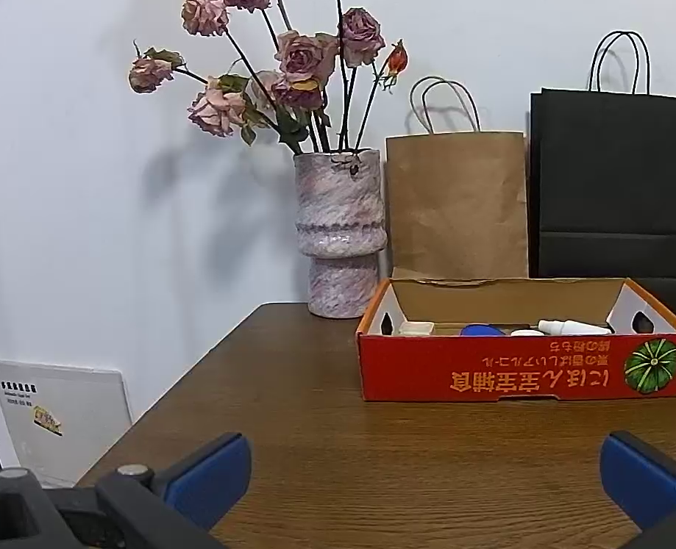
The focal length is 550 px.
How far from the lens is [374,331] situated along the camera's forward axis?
57.0 centimetres

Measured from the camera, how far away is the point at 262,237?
923 millimetres

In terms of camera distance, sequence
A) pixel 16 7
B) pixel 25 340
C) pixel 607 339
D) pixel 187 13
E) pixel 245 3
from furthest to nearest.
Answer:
pixel 25 340 → pixel 16 7 → pixel 187 13 → pixel 245 3 → pixel 607 339

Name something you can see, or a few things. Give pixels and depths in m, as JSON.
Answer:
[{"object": "desk", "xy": [431, 458], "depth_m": 0.420}]

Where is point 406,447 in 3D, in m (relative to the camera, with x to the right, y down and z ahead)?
(0.055, 0.145, 0.441)

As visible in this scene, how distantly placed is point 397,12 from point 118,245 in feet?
2.125

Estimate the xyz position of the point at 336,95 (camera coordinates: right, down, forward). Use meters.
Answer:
(-0.008, -0.284, 0.840)

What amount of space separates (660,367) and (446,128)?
49.9cm

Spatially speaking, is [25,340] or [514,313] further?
[25,340]

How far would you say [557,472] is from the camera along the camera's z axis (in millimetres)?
377

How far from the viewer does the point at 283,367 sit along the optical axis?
0.633 meters

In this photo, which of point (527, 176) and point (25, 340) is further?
point (25, 340)

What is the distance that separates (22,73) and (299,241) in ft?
2.426

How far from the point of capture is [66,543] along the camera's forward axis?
6.7 centimetres

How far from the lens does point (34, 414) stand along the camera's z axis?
44.67 inches

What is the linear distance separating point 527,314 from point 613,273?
5.55 inches

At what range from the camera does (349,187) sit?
2.452 ft

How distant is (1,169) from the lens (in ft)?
3.339
